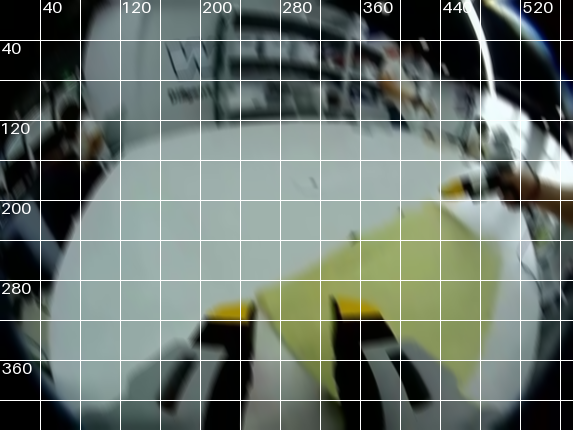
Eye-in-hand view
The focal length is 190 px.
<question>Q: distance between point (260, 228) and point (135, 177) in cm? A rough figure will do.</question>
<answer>35</answer>
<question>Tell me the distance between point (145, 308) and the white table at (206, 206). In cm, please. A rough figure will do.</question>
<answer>17</answer>
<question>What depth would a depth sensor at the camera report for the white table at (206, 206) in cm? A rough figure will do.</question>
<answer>26</answer>
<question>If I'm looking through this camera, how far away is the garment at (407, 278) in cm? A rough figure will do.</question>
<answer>18</answer>
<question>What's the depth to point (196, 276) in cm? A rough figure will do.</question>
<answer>17</answer>
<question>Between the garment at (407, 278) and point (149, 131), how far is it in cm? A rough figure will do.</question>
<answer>252</answer>
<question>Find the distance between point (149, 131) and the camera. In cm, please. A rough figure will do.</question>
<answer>161</answer>
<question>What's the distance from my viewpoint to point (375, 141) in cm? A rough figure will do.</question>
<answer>67</answer>
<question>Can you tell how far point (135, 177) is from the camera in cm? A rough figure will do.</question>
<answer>33</answer>
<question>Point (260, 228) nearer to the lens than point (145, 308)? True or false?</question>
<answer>False.</answer>
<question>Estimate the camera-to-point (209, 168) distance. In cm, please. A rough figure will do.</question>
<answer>36</answer>
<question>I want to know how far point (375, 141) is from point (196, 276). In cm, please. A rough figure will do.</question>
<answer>76</answer>
